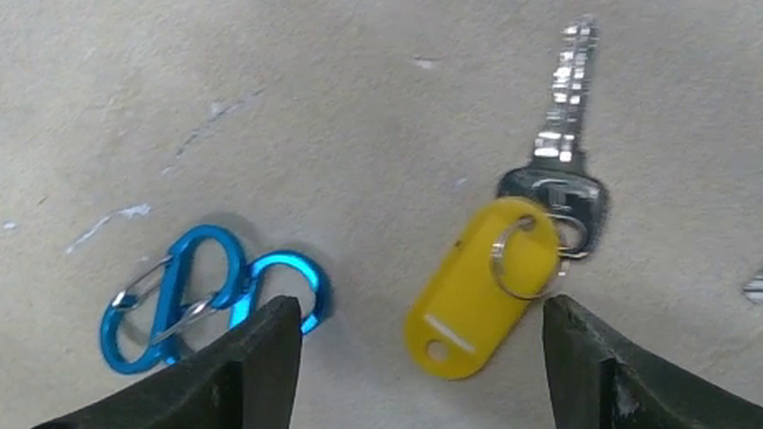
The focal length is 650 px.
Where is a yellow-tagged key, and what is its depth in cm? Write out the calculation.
Location: (501, 263)
Edge pixels: (421, 364), (541, 210)
Size in the image = sqrt((541 - 421)^2 + (364 - 210)^2) = 195 px
True size ≈ 4.8 cm
Distance from the camera = focal length * true size / size in the image = 650 * 4.8 / 195 = 16.0 cm
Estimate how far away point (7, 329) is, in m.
0.19
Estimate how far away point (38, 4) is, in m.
0.17
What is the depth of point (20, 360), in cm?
19.0
